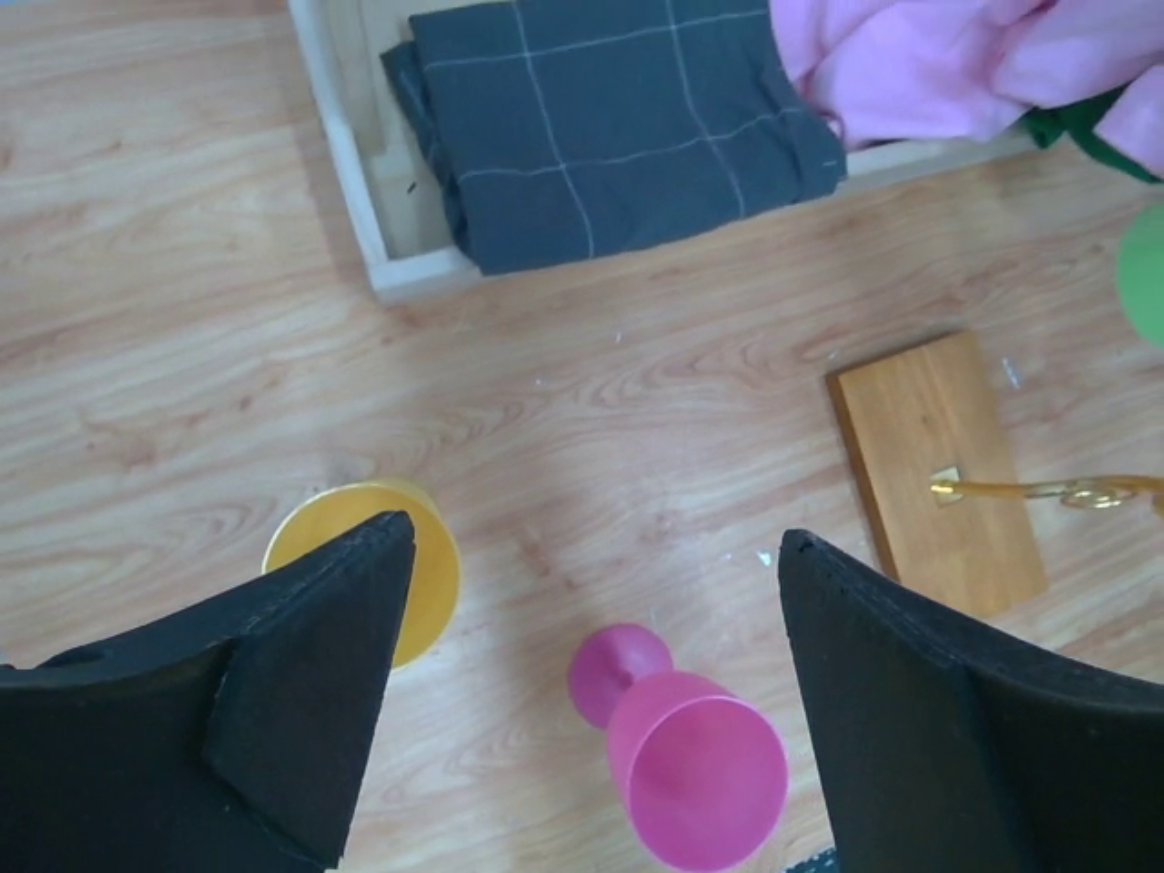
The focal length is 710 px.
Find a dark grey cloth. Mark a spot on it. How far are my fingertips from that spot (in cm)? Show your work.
Where the fingertips would meet: at (589, 531), depth ~ 14.9 cm
Dark grey cloth: at (588, 128), depth ~ 44.3 cm
Ahead = object depth - fingertip depth = 44.3 - 14.9 = 29.4 cm
Right of the fingertips ~ -0.2 cm
Down from the fingertips ~ -21.6 cm
Straight-line distance = sqrt(ahead**2 + right**2 + down**2) = sqrt(29.4**2 + (-0.2)**2 + (-21.6)**2) = 36.5 cm
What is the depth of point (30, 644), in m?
0.421
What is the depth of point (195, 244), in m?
0.440
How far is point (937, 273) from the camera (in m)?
0.550
